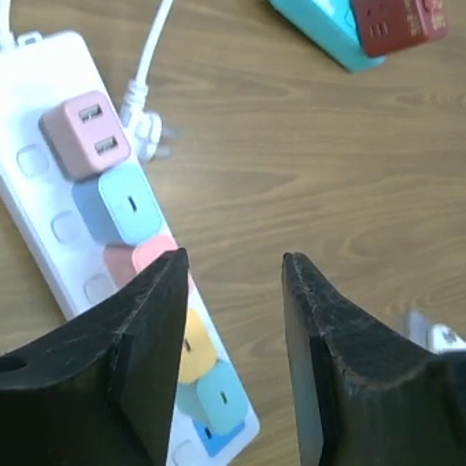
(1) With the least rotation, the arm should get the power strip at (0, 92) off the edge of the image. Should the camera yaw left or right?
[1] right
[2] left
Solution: [1] right
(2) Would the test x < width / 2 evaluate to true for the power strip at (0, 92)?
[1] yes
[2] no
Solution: [1] yes
